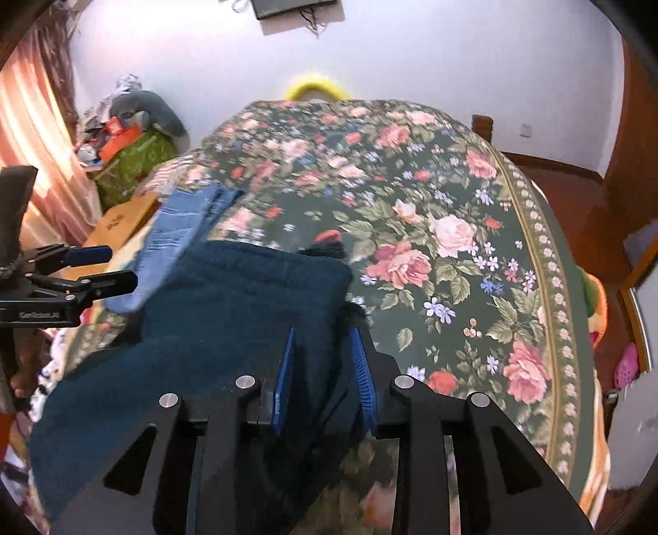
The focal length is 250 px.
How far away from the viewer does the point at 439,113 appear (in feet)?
1.260

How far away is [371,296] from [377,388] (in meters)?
0.140

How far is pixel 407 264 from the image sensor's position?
230 mm

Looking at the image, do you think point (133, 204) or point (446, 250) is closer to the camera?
point (446, 250)

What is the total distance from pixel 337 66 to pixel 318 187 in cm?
112.2

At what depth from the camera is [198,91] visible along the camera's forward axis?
1.077 metres

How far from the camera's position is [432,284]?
0.214 metres

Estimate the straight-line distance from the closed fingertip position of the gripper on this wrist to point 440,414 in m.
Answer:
0.076

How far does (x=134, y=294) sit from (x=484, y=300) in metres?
0.485

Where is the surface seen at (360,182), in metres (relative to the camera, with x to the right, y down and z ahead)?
(0.048, -0.117, 0.312)

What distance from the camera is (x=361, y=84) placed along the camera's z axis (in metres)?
1.024

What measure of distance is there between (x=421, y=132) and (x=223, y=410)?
1.464 ft

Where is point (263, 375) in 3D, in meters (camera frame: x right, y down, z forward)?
(-0.020, 0.034, 0.079)

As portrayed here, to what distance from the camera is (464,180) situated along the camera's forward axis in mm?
288

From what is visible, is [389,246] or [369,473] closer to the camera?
[369,473]

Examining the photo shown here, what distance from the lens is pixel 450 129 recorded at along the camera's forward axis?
13.49 inches

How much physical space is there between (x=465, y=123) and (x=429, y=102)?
250mm

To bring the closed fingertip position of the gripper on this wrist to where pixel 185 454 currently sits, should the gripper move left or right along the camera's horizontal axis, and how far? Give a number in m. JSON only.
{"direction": "left", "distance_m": 0.041}

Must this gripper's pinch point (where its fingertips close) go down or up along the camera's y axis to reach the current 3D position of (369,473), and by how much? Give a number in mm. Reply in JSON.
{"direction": "down", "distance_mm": 93}

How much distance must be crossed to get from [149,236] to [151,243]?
0.076 ft

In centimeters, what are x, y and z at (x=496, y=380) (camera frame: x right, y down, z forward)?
(14.4, 8.9, 16.1)

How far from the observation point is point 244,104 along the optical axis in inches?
46.15

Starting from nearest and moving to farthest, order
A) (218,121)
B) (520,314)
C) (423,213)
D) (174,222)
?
(520,314) < (423,213) < (174,222) < (218,121)

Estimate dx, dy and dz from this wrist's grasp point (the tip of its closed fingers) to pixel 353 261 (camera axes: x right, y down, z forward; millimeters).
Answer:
(28, -47, 109)

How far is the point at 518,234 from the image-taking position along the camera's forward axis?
0.226 meters

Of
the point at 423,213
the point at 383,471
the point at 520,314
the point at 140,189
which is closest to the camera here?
the point at 383,471

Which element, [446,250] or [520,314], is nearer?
[520,314]
